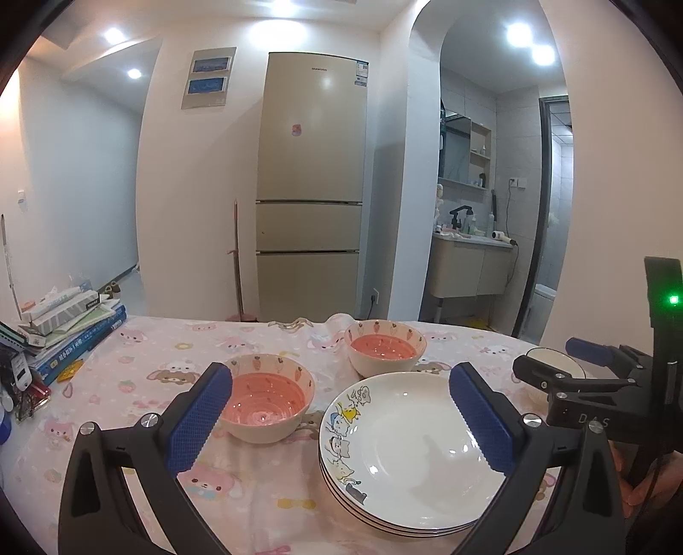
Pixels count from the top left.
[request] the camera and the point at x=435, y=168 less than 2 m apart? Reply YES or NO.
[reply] YES.
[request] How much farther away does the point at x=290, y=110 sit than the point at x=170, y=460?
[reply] ~0.97 m.
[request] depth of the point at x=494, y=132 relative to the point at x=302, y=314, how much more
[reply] ~0.44 m.
